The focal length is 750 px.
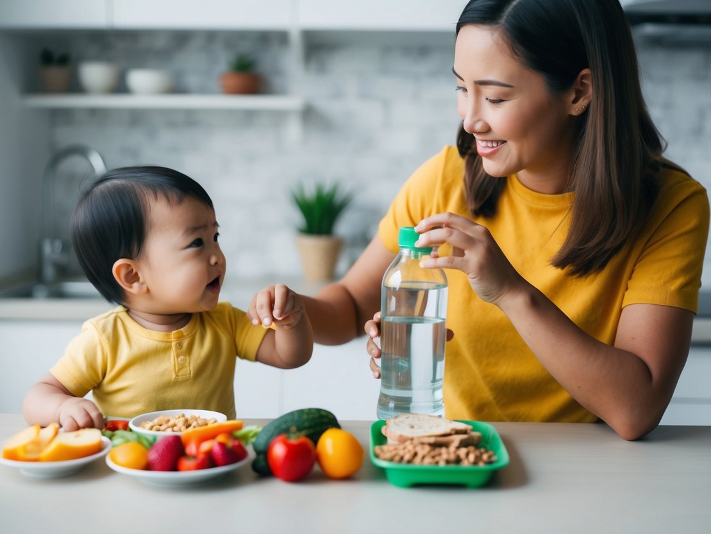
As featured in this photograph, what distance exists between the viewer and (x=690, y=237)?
1261 mm

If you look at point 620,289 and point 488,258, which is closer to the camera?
point 488,258

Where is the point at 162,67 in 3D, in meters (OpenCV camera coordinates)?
(-0.72, -0.75, 2.81)

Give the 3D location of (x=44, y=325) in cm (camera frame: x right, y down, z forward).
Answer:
(-95, 18, 229)

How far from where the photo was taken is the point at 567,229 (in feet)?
4.51

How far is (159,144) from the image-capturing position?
285cm

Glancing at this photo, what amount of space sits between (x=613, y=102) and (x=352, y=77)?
169 centimetres

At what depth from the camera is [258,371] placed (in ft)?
7.59

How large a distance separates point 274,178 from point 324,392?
93 cm

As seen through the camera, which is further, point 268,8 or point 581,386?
point 268,8

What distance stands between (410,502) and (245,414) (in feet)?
4.97

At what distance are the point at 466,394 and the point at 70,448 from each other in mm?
785

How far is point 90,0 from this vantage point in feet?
7.98

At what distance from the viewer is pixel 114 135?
2853 millimetres

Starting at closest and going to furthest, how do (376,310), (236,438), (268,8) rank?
1. (236,438)
2. (376,310)
3. (268,8)

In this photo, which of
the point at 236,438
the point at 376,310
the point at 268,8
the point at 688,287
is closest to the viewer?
the point at 236,438

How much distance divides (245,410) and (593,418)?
1.22m

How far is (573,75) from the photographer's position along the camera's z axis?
1243 millimetres

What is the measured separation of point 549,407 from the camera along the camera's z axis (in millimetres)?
1420

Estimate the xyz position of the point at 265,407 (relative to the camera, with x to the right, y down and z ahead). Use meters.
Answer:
(-0.28, 0.44, 2.33)

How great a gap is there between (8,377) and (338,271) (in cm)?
117

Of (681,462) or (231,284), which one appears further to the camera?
(231,284)

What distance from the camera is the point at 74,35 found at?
278cm
